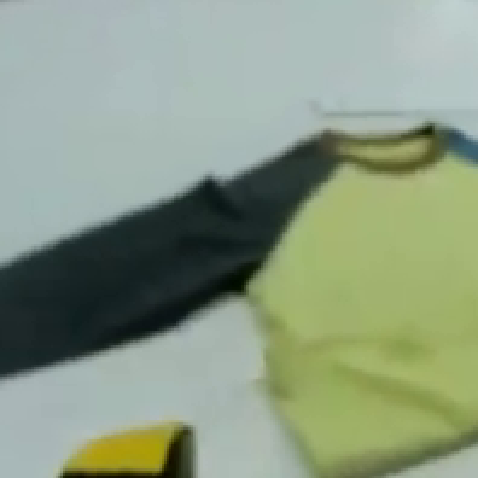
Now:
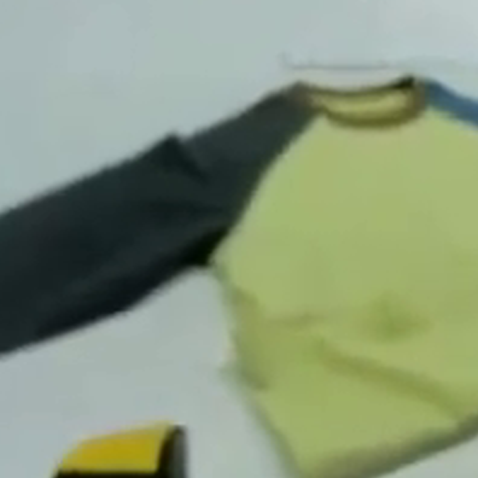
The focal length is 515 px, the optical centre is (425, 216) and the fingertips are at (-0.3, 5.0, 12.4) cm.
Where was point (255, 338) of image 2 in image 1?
[283, 356]
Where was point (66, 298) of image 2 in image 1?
[111, 317]
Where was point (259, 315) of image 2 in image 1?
[289, 337]
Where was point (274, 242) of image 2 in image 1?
[303, 274]
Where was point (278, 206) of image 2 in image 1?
[308, 243]
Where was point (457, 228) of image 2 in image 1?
[470, 263]
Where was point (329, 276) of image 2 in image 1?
[352, 305]
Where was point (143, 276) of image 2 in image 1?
[184, 300]
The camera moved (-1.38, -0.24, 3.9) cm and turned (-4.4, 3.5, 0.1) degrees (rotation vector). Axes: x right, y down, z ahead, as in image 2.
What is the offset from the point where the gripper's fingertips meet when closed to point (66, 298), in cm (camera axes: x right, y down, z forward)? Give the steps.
Same point in image 1: (111, 317)
Lens distortion: too large to triangulate
Estimated depth: about 23.7 cm
Right of the camera: about -20.4 cm
Down from the camera: about 4.6 cm
From the fingertips = (right, down, depth) - fingertips = (-20.4, 4.6, 23.7) - (-0.3, 5.0, 12.4) = (-20.1, -0.4, 11.3) cm
Is that point where the fingertips would close? no
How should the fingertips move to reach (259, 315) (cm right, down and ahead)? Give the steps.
Same point in image 1: (289, 337)
Lens distortion: too large to triangulate
Estimated depth: about 27.0 cm
Right of the camera: about -9.2 cm
Down from the camera: about 5.5 cm
From the fingertips = (right, down, depth) - fingertips = (-9.2, 5.5, 27.0) - (-0.3, 5.0, 12.4) = (-8.9, 0.5, 14.6) cm
Is that point where the fingertips would close? no
